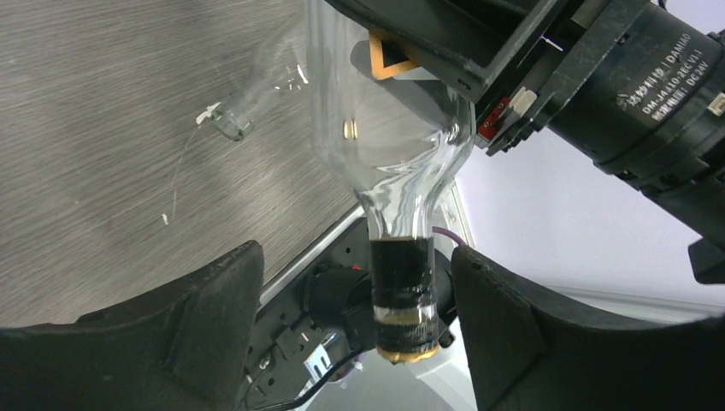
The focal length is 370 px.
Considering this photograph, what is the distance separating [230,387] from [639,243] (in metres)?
0.546

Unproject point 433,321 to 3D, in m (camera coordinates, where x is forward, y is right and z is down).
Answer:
(0.159, 0.031, 0.049)

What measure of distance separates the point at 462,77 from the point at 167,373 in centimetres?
11.3

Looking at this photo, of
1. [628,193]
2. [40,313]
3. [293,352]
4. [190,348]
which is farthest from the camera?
[628,193]

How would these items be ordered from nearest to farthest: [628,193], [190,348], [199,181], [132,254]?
[190,348] < [132,254] < [199,181] < [628,193]

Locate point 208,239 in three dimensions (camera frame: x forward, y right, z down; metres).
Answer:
(0.293, -0.123, 0.025)

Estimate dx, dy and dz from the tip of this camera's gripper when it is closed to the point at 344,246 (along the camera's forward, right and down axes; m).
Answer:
(0.248, -0.016, 0.023)

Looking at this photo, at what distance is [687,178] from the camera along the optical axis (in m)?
0.136

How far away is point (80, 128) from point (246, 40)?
0.493 ft

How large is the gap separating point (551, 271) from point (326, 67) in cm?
55.6

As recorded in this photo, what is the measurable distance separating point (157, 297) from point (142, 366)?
0.026m

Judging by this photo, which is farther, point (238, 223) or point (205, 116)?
point (238, 223)

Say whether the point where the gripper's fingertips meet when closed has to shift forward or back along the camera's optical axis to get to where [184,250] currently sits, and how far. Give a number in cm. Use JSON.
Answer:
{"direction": "forward", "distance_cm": 13.0}

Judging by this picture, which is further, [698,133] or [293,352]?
[293,352]

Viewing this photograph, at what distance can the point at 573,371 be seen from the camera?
0.062 meters

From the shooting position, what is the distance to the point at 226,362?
108mm

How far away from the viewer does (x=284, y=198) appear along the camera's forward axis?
1.144ft

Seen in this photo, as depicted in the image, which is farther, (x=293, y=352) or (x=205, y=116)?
(x=293, y=352)

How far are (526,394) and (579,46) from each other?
0.363 feet

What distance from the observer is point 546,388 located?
0.071 metres

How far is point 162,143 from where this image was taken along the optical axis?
0.267 metres

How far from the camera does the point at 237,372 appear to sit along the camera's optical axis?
0.117 metres

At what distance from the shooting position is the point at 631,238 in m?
0.482

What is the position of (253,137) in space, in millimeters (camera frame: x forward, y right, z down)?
(324, -95, -62)

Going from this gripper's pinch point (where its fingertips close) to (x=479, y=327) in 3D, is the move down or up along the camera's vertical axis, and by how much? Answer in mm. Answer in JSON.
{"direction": "down", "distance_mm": 18}

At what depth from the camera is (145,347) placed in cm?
6.8

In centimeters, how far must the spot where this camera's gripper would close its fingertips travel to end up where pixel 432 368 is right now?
15.7
